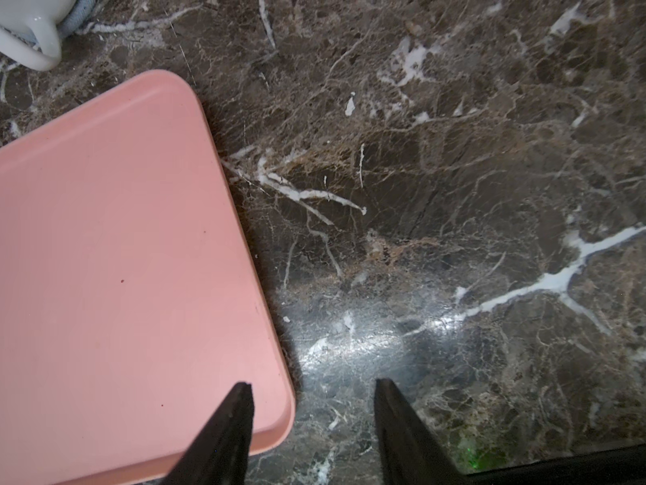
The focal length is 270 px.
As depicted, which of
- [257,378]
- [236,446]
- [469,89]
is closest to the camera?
[236,446]

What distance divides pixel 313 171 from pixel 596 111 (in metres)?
0.176

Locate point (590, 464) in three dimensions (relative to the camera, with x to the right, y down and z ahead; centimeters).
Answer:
(17.2, 13.4, 18.1)

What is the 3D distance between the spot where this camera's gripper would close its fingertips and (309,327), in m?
0.106

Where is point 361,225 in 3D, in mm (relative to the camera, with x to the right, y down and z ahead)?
(27, -11, 190)

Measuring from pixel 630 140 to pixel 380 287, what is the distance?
170mm

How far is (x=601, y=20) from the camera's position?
165 millimetres

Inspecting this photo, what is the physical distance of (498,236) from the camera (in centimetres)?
18.0

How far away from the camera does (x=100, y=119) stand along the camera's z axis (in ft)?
0.669

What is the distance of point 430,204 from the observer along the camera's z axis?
18.4 cm

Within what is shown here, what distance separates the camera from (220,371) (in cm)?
20.8

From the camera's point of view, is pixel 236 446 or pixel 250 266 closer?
pixel 236 446

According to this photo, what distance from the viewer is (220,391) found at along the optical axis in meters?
0.209

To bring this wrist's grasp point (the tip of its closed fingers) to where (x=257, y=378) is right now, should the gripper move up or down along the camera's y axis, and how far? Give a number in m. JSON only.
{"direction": "down", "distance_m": 0.046}

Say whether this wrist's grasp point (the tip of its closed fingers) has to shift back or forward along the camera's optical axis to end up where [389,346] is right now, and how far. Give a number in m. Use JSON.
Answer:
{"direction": "forward", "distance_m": 0.099}

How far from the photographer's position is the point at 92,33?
0.678 ft

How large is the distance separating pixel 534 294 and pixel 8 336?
0.420 meters

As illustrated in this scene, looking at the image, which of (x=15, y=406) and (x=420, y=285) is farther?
(x=15, y=406)

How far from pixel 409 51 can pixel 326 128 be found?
71mm

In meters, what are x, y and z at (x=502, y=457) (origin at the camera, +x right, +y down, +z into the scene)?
(0.123, 0.137, 0.190)

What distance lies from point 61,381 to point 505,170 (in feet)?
1.243

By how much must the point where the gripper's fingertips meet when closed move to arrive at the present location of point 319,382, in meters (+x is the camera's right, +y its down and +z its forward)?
(0.001, 0.047, 0.107)

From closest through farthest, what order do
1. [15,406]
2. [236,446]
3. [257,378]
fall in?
[236,446]
[257,378]
[15,406]

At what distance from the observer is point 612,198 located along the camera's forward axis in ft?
0.561

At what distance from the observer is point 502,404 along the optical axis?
187mm

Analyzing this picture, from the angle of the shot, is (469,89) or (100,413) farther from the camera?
(100,413)

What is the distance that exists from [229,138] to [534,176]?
8.16 inches
